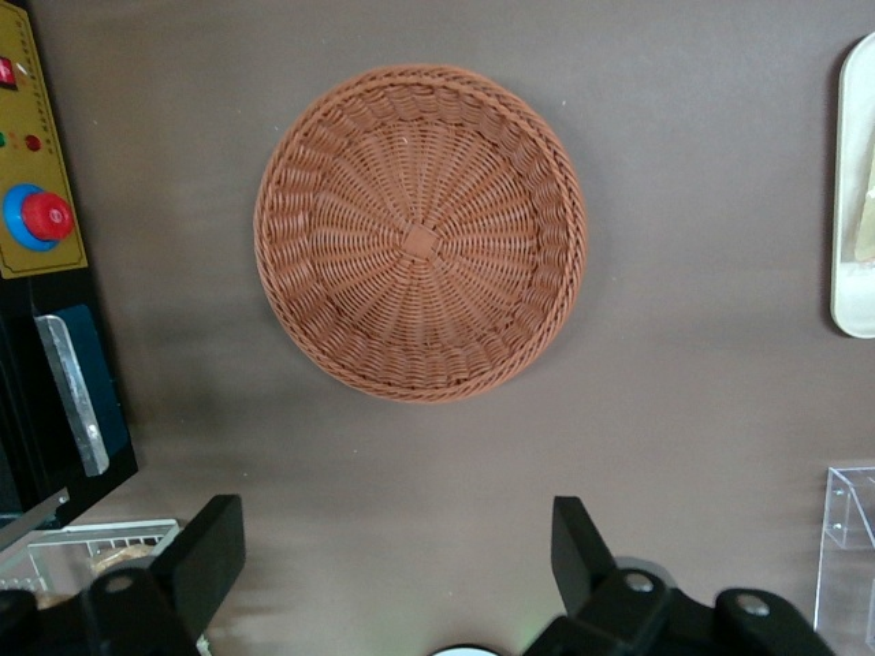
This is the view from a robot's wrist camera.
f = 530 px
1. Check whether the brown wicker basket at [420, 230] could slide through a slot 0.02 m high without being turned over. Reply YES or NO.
NO
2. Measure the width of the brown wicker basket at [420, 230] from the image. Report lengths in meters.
0.288
